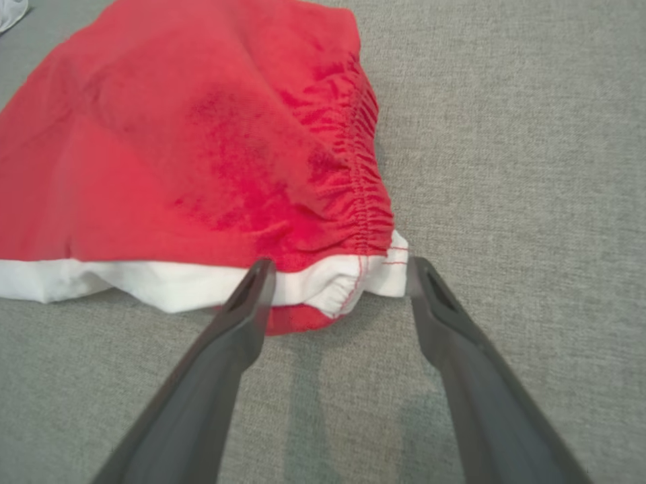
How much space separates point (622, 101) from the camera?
0.136m

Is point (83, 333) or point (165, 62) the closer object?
point (165, 62)

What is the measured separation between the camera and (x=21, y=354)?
0.584ft

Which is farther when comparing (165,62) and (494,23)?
(494,23)

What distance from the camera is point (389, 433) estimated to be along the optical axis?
0.119 meters

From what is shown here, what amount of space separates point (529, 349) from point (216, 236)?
116 millimetres

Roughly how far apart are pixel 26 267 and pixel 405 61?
230 millimetres

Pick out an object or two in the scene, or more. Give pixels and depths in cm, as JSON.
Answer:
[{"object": "gathered waistband", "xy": [362, 168], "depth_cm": 10.7}]

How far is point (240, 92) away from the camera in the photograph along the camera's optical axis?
10.3 centimetres

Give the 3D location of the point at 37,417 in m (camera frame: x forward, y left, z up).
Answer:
(0.166, 0.146, -0.090)

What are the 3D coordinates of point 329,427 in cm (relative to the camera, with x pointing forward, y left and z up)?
(12.5, -0.3, -7.0)

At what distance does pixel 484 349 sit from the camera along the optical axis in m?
0.072

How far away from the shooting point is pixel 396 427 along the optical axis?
0.390ft

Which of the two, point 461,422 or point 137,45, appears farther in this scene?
point 137,45

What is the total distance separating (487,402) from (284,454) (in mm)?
94

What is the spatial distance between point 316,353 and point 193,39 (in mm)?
124

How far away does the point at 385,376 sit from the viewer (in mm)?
124

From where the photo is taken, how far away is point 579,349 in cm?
11.1
